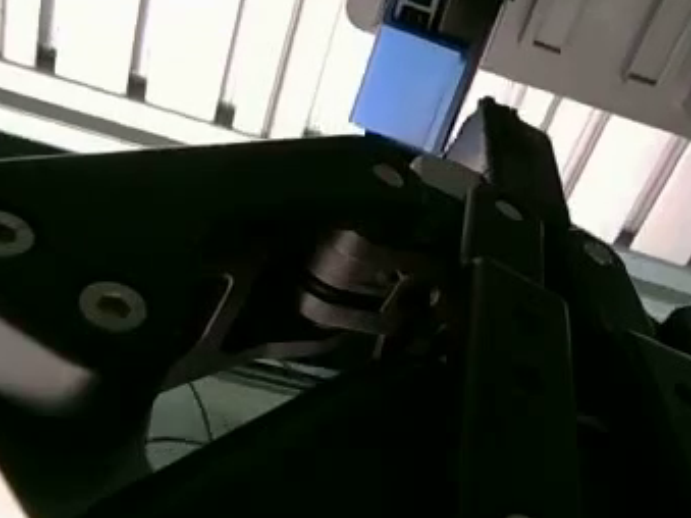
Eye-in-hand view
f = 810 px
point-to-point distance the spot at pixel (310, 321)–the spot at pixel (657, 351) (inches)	2
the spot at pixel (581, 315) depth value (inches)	4
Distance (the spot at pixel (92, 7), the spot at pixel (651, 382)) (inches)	12
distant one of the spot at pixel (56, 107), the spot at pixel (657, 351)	spot at pixel (56, 107)
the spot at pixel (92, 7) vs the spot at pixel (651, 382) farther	spot at pixel (92, 7)
